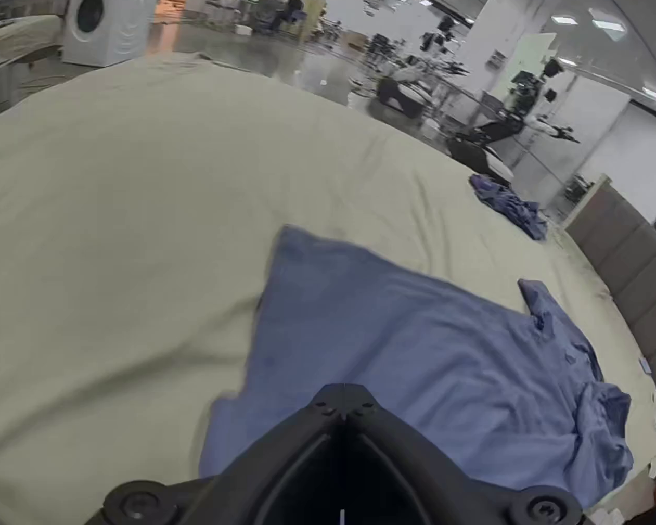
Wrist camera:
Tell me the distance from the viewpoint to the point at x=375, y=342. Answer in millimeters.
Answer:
288 mm
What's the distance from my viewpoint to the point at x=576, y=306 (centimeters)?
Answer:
61.8 cm
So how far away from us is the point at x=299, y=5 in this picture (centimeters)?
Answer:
498.4 cm
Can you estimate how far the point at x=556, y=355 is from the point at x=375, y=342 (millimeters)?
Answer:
358 mm
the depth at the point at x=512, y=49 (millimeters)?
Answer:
4159 mm
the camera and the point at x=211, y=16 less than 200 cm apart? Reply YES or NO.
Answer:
NO
